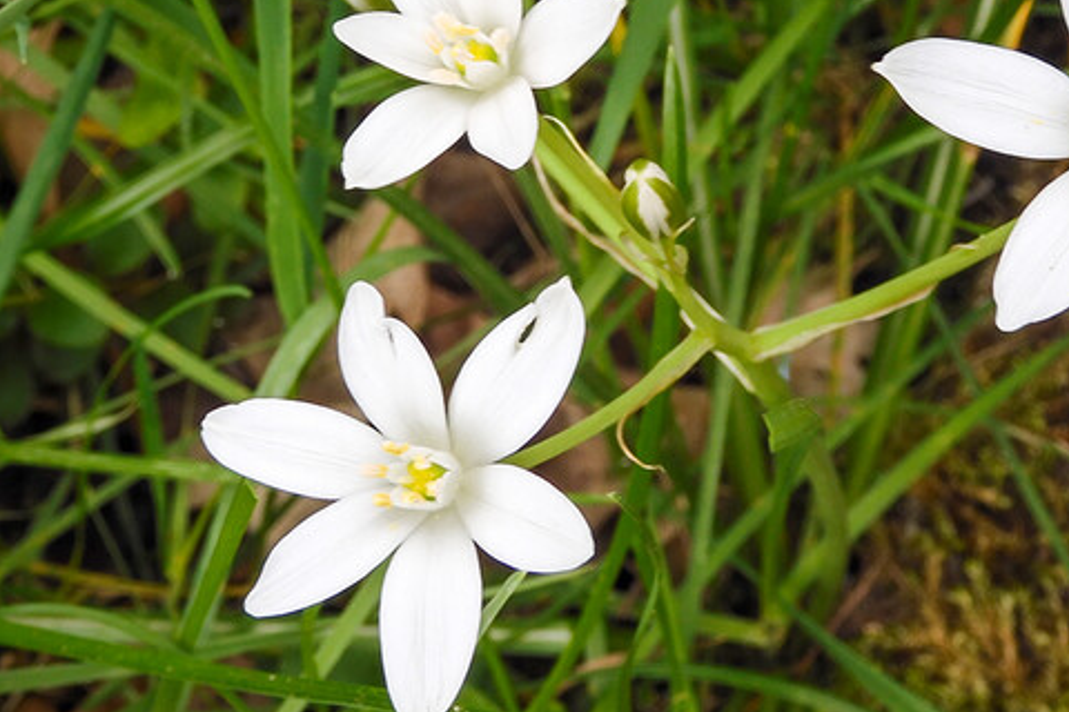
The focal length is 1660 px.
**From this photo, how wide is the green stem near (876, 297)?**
approximately 0.002 m

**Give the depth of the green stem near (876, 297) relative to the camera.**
approximately 0.128 m

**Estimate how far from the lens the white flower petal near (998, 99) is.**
approximately 0.127 m

